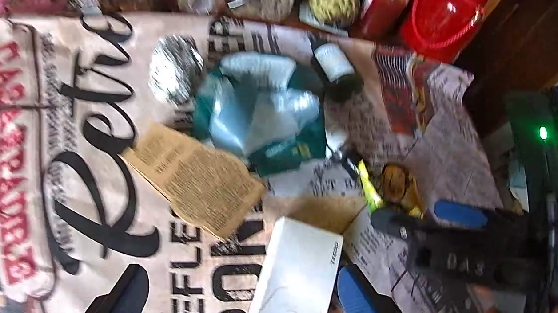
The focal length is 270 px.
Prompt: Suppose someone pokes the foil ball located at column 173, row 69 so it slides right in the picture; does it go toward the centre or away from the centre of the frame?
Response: Toward the centre.

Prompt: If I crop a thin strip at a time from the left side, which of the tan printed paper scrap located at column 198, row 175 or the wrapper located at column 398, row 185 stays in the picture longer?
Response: The wrapper.

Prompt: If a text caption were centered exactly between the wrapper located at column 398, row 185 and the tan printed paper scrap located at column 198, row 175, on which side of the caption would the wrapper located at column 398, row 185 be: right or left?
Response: Right.

